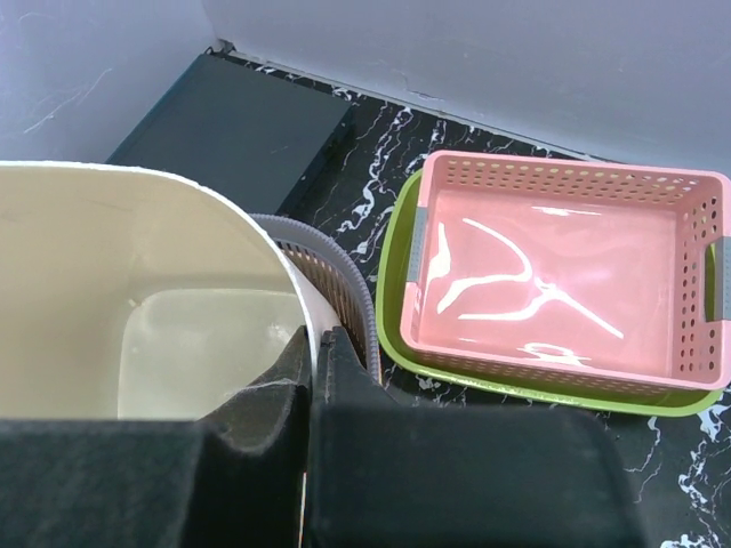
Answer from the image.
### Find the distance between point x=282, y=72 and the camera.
About 839 millimetres

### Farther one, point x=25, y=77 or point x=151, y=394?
Point x=25, y=77

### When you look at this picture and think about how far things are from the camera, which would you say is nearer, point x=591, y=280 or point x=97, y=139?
Point x=591, y=280

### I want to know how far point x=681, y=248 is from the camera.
About 545 millimetres

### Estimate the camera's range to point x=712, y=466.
About 524 millimetres

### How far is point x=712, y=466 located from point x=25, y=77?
About 911 millimetres

